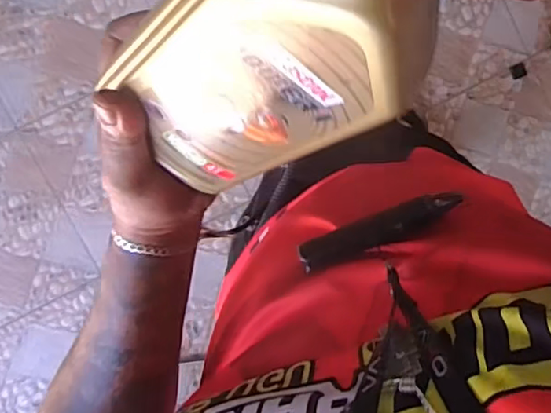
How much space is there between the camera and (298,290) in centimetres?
39.1

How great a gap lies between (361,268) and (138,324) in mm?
148

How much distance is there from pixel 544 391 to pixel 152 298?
0.831 ft

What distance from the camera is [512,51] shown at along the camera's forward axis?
1.379 metres

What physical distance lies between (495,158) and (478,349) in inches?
50.86

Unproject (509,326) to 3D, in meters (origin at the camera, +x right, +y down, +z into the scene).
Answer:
(0.111, 0.056, 0.266)

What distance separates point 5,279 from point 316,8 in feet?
4.866

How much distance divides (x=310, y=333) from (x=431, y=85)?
1.181m

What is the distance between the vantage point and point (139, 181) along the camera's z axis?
329mm

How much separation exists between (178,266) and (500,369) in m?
0.231

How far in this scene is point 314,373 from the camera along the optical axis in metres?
0.323

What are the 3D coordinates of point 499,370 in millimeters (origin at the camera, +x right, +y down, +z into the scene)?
(99, 71, 250)

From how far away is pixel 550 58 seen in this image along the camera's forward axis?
137.0cm

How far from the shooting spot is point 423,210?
382 millimetres

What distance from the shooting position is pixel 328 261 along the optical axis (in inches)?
15.43

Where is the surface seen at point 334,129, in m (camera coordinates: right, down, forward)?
(0.026, -0.033, 0.237)

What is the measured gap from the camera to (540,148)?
1428 millimetres

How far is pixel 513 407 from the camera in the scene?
23.4cm
